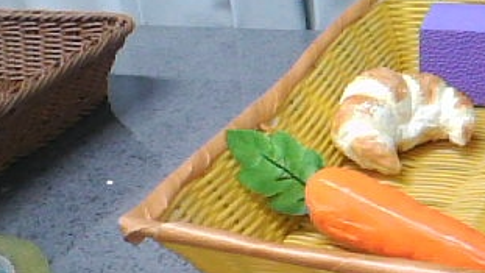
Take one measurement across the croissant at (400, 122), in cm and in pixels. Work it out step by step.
Physical size ≈ 9.5 cm
Opposite edges: (334, 114), (472, 132)
Apparent size = sqrt((472 - 334)^2 + (132 - 114)^2) = 139 px
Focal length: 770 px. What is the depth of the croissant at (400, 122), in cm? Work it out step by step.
Depth = focal length * physical size / apparent size = 770 * 9.5 / 139 = 52.6 cm
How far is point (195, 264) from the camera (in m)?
0.372
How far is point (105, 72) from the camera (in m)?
0.635
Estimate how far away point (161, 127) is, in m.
0.621
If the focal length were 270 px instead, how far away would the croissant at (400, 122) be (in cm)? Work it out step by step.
Depth = focal length * physical size / apparent size = 270 * 9.5 / 139 = 18.5 cm
